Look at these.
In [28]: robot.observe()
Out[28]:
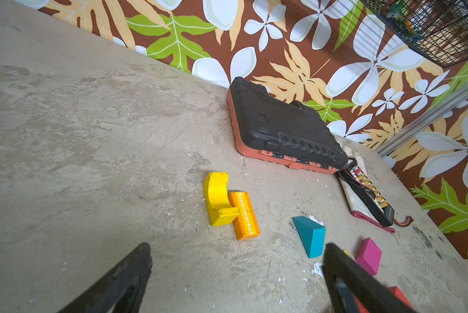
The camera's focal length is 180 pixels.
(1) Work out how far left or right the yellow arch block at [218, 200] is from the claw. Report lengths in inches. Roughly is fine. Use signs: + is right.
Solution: -1
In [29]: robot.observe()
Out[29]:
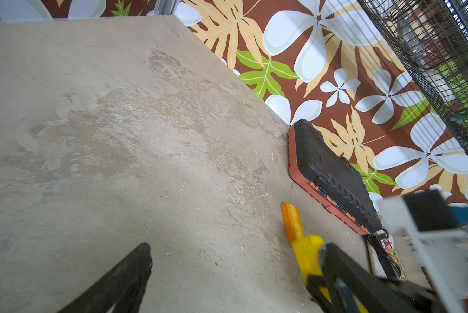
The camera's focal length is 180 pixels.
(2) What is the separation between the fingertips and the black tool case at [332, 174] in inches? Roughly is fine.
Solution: 14
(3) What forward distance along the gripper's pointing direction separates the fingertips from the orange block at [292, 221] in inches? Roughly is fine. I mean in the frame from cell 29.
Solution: 6
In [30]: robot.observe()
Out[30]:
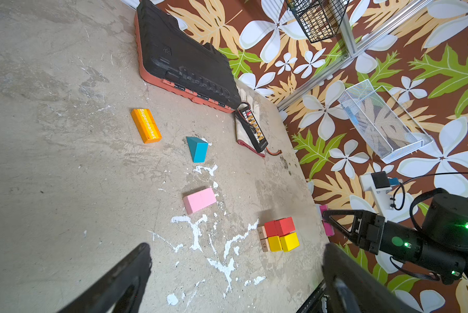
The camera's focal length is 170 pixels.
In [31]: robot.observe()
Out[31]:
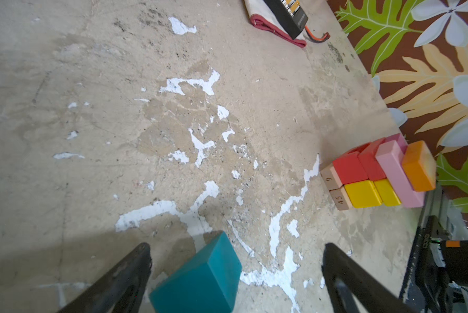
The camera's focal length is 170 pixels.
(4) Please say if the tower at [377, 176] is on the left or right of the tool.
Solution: right
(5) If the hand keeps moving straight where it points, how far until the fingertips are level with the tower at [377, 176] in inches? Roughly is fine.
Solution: 4
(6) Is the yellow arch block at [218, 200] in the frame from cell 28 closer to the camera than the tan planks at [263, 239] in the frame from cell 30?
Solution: Yes
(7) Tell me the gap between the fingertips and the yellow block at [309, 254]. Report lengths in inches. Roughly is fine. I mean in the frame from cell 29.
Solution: 6
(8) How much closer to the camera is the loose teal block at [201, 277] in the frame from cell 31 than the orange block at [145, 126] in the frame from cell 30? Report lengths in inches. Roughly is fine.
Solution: 8
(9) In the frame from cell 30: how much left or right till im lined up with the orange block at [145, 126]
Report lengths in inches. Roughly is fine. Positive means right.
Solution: -6
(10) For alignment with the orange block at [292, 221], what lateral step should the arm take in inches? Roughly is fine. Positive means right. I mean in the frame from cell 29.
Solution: 4
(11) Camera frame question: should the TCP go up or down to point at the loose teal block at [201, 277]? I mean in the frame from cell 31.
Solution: down
